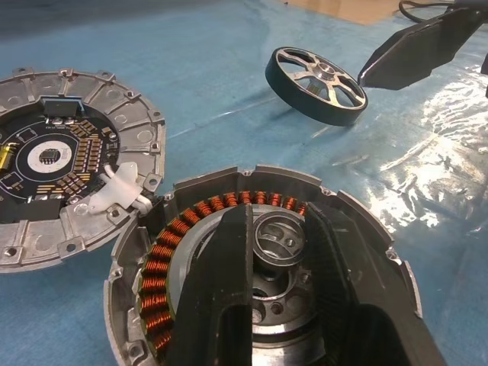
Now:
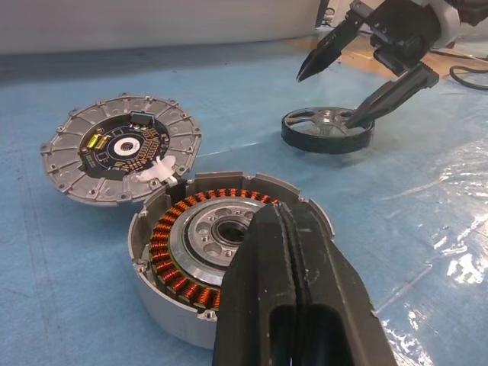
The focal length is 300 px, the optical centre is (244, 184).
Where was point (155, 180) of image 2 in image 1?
[115, 208]
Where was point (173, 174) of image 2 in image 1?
[142, 193]
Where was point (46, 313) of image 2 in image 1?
out of view
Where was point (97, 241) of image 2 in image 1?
[41, 307]
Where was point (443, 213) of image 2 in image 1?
[453, 173]
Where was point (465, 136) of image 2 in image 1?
[438, 77]
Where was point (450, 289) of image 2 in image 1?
out of view
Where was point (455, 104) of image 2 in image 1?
hidden
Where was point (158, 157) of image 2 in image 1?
[108, 166]
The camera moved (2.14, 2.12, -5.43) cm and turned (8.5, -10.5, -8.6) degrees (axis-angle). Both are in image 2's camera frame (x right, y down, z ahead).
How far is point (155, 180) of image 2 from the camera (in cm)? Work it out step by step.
Same point in image 1: (115, 208)
Lens distortion: small
Corrected for the turn = (115, 208) rotated by (-8.5, 10.5, 8.6) degrees = (169, 236)
Disparity in y = 236 - 180 = 56 px
Pixels from centre = 236 - 184 = 52 px
Depth = (focal length * move down - pixels from centre * move ahead) / disparity = (300 * 2.12 - 52 * (-5.43)) / 56 = (636 - (-282.36)) / 56 = 918.36 / 56 = 16.4 cm
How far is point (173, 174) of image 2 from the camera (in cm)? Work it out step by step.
Same point in image 1: (142, 193)
Lens distortion: small
Corrected for the turn = (142, 193) rotated by (-8.5, 10.5, 8.6) degrees = (196, 226)
Disparity in y = 226 - 174 = 52 px
Pixels from centre = 226 - 184 = 42 px
Depth = (focal length * move down - pixels from centre * move ahead) / disparity = (300 * 2.12 - 42 * (-5.43)) / 52 = (636 - (-228.06)) / 52 = 864.06 / 52 = 16.6 cm
